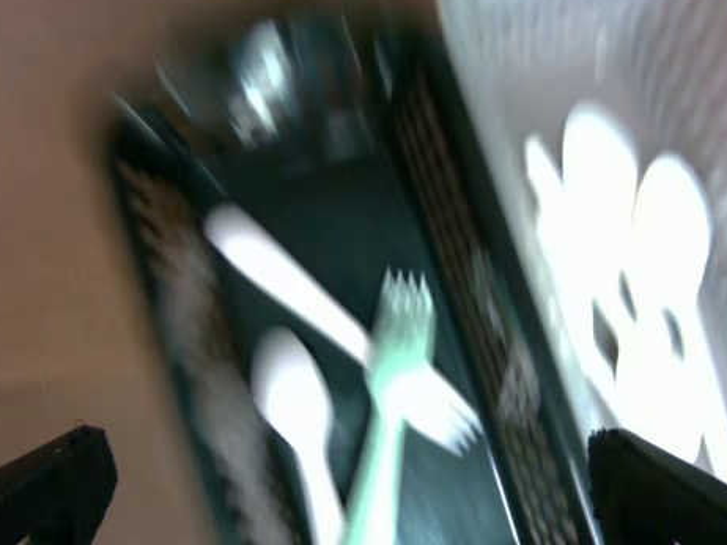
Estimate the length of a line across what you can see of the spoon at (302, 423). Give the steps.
Physical span ≈ 9.8 cm
Edges: (267, 334), (343, 524)
Span in the image = √((343 - 267)² + (524 - 334)²) = 205 px
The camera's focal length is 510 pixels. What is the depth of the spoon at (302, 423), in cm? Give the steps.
Depth = focal length · physical span / span in the image = 510 · 9.8 / 205 = 24.4 cm
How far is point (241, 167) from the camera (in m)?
0.25
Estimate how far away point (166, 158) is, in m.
0.21
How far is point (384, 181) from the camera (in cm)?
25.8
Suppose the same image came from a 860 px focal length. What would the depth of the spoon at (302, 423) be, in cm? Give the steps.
Depth = focal length · physical span / span in the image = 860 · 9.8 / 205 = 41.1 cm
